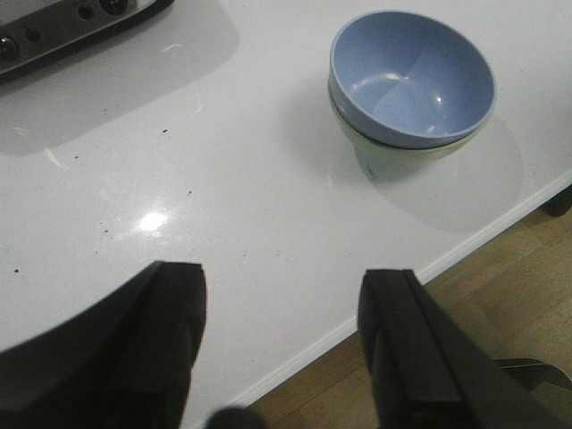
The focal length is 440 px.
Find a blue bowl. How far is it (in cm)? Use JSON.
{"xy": [412, 84], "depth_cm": 40.2}
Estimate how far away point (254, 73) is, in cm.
45.2
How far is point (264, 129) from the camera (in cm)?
41.8
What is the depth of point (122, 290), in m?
0.096
